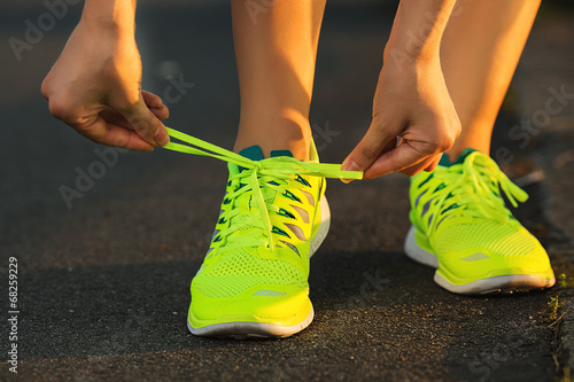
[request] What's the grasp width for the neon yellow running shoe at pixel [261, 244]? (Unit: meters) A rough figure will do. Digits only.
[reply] 0.08
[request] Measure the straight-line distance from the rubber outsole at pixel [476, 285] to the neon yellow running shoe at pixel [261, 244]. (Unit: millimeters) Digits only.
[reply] 188
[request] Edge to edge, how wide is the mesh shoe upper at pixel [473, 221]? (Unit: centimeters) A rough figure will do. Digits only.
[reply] 10
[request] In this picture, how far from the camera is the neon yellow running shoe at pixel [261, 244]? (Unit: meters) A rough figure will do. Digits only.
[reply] 0.81
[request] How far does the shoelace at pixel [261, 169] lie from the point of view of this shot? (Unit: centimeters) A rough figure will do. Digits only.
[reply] 83
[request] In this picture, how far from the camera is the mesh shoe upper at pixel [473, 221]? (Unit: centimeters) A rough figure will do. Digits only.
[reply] 87
